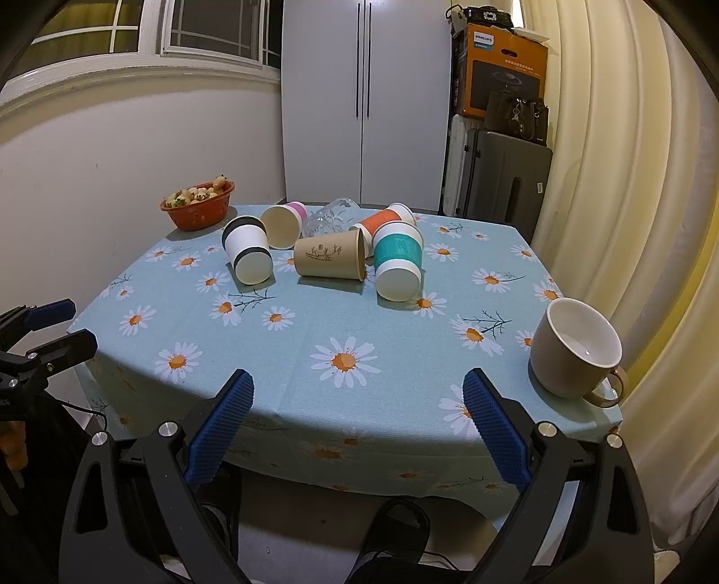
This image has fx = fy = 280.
Is the separation between the spot at pixel 395,453 and the camera under 0.09 m?
=> No
At what distance from the camera does the spot at pixel 248,108 appear? (Unit: m) Answer in a sentence.
=> From the lens, the spot at pixel 248,108 is about 1.110 m away.
Please estimate how far the spot at pixel 425,437 lies from the spot at pixel 395,453. (Unit: m) Answer in a sentence.
=> distance from the spot at pixel 425,437 to the spot at pixel 395,453 is roughly 0.038 m
Who's closer to the camera, the spot at pixel 145,422 or the spot at pixel 425,437? Answer in a sentence.
=> For the spot at pixel 145,422 versus the spot at pixel 425,437, closer to the camera is the spot at pixel 425,437.
Distance of the spot at pixel 170,176 from the lens? (Unit: m) Answer in a sentence.
=> Judging by eye, the spot at pixel 170,176 is 0.754 m from the camera.
